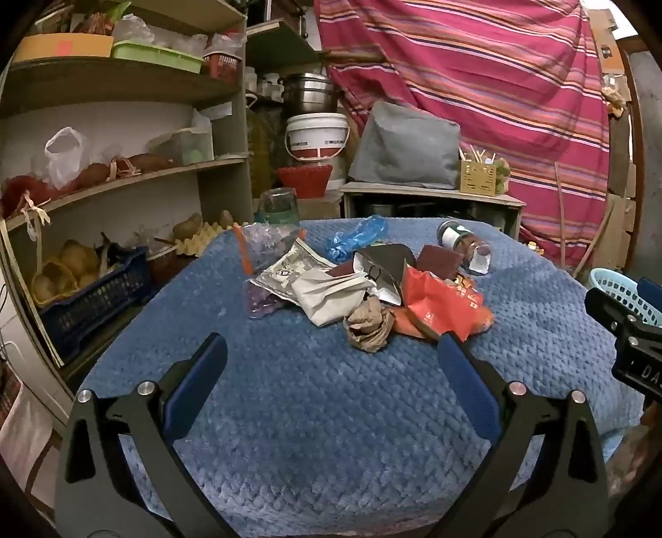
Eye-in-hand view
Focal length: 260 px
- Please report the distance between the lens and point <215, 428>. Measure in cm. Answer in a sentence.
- From where the picture was taken, point <215, 428> is about 15.8 centimetres away.
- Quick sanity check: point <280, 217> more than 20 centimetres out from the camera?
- Yes.
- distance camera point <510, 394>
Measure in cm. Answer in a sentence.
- Relative to the camera, point <510, 394> sits at a depth of 5.6 centimetres.
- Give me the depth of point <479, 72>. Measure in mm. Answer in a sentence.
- Point <479, 72> sits 892 millimetres from the camera.
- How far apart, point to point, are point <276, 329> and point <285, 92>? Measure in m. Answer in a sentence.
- Measured in 3D, the distance from point <276, 329> to point <285, 92> is 1.185 metres.
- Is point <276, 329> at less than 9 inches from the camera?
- No.
